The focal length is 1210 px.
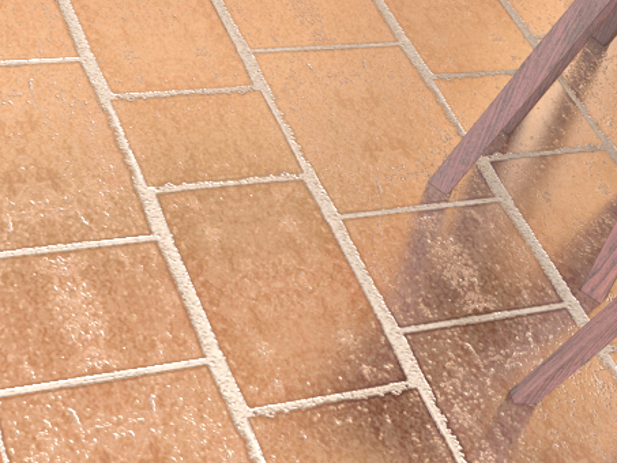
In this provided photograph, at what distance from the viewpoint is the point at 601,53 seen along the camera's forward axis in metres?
3.25

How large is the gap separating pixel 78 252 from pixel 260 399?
0.45 m

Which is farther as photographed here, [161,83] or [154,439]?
[161,83]

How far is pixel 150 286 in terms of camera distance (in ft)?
7.41

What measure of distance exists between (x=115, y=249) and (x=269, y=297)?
310 mm

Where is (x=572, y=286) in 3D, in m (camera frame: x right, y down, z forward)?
(0.56, 0.12, 2.62)

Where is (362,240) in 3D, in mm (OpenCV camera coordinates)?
(111, 19, 2517)

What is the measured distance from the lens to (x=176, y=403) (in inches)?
82.5

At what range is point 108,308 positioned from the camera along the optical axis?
7.19 ft

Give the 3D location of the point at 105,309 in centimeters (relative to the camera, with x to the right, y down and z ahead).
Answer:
(-37, 14, 219)

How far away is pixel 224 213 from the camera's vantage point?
245cm

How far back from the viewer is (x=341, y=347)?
230cm

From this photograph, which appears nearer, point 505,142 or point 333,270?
point 333,270

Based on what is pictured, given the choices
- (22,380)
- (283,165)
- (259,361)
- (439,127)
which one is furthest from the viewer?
(439,127)

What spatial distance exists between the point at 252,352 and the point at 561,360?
56cm

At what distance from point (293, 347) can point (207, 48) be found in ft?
2.78

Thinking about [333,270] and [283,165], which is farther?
[283,165]

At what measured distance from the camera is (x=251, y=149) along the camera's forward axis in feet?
8.53

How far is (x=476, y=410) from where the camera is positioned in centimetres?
230

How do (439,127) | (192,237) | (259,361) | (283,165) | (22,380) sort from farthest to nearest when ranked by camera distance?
(439,127) → (283,165) → (192,237) → (259,361) → (22,380)

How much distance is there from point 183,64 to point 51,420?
1.01 meters

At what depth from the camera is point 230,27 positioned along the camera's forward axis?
2.86 m

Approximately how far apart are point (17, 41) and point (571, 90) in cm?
137
